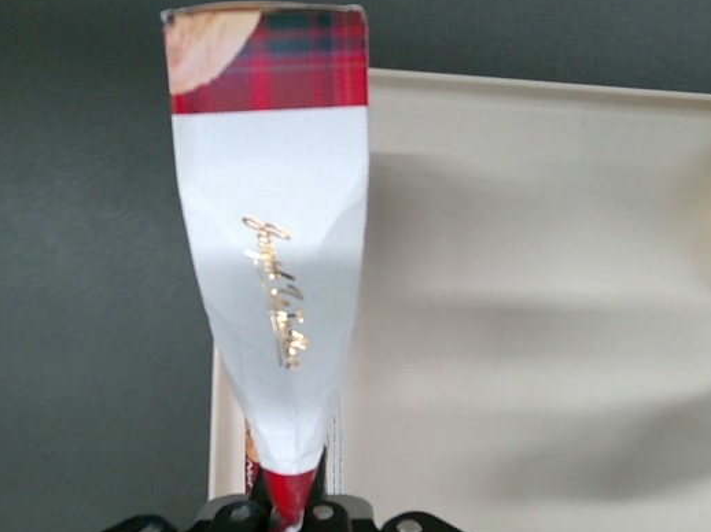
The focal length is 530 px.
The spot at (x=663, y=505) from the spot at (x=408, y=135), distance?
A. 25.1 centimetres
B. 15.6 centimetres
A. 25.1 centimetres

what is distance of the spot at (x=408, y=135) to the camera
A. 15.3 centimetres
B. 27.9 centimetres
B. 27.9 centimetres

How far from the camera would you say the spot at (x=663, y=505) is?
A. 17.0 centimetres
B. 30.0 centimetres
B. 30.0 centimetres

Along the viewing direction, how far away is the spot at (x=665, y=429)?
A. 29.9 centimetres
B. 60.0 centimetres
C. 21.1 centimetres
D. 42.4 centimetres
A. 29.9 centimetres

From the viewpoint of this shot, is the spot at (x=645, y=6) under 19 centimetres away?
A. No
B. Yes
A. No

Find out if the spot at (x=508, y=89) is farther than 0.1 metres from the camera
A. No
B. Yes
B. Yes

